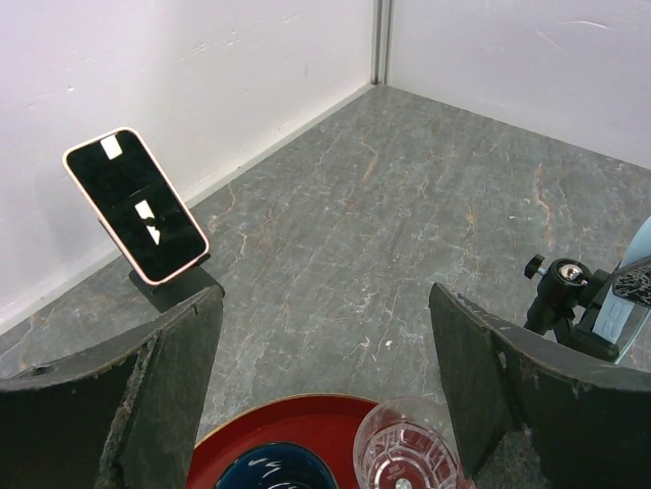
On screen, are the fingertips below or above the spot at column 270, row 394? above
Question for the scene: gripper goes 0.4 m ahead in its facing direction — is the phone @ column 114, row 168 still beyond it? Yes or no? no
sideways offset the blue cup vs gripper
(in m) left: 0.035 m
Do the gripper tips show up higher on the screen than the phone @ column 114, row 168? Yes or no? no
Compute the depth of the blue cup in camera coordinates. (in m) 0.280 m
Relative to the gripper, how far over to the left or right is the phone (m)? left: 0.208 m
